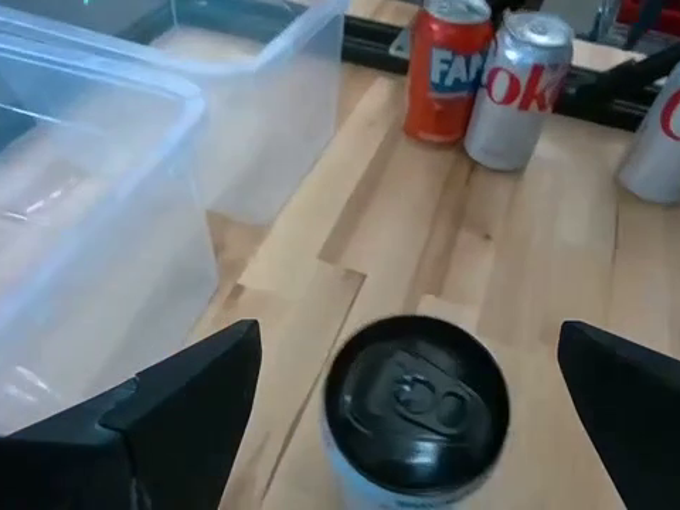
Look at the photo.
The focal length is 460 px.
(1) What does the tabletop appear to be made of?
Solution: The tabletop appears to be made of wood.
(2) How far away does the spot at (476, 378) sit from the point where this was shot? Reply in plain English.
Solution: 129mm from the camera.
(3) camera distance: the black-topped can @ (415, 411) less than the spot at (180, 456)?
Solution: No.
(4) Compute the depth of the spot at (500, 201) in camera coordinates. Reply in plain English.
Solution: About 398mm.
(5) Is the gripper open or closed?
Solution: It is open.
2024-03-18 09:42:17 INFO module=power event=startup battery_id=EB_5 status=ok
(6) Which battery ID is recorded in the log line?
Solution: The battery ID recorded in the log line is EB_5.
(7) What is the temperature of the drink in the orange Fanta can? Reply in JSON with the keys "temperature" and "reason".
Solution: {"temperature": null, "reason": "The temperature of the drink can't be told from a photo."}
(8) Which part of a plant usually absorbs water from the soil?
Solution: The roots usually absorb water from the soil.
